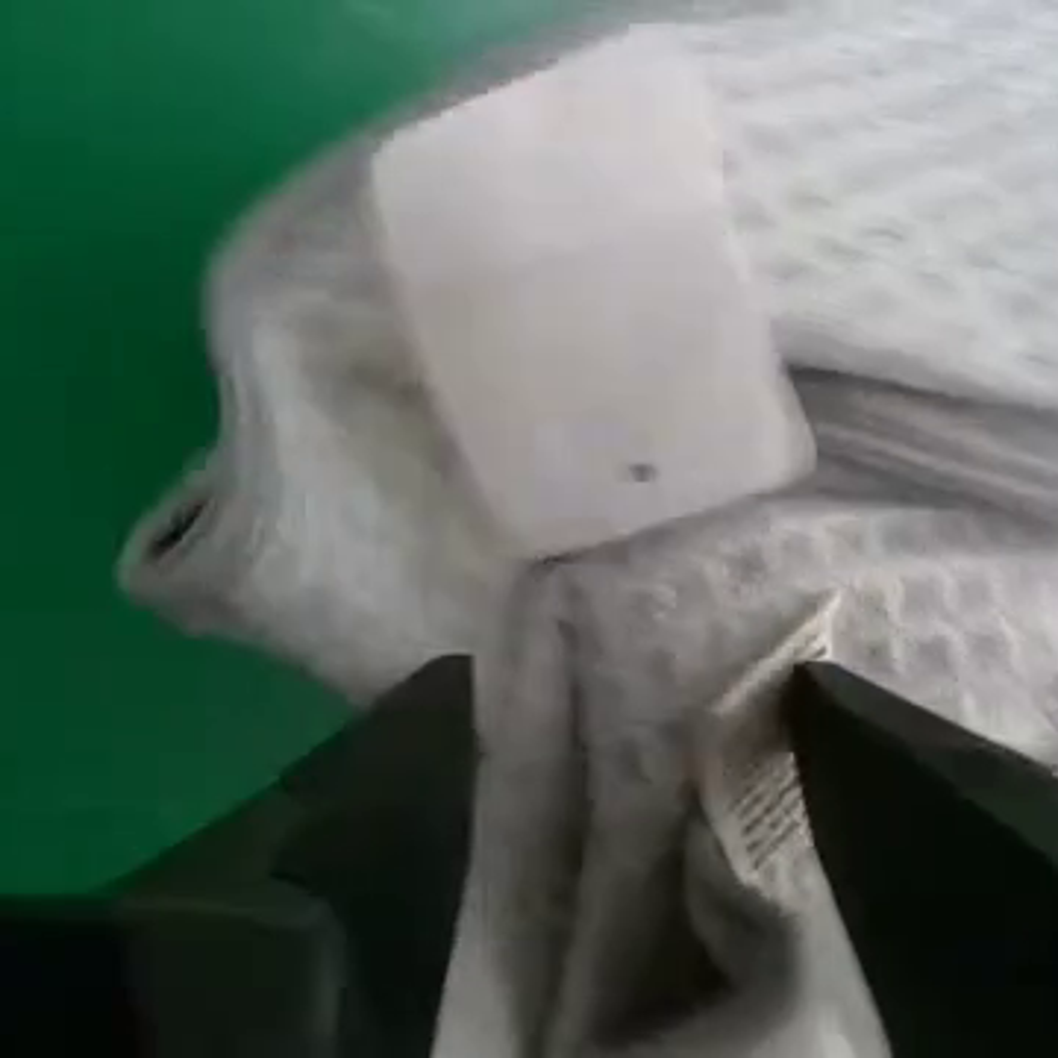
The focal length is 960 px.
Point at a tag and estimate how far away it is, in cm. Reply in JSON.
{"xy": [565, 260], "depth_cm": 11.6}
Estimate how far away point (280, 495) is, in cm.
11.5
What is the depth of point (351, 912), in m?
0.06
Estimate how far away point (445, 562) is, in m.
0.13
